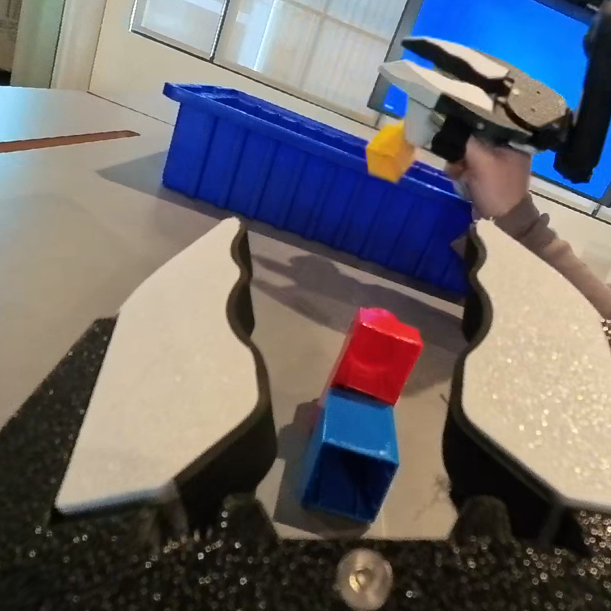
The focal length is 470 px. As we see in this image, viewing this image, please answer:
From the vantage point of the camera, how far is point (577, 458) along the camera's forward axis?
0.065m

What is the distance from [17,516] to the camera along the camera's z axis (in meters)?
0.067

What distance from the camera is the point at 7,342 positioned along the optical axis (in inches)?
8.92

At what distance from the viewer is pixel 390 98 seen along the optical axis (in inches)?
103.13

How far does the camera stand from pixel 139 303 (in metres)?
0.099

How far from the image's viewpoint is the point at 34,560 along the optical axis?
2.46 inches

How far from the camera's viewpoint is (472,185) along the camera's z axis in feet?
1.261

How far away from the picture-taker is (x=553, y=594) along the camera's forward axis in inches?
1.95

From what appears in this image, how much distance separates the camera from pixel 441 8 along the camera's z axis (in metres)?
2.384
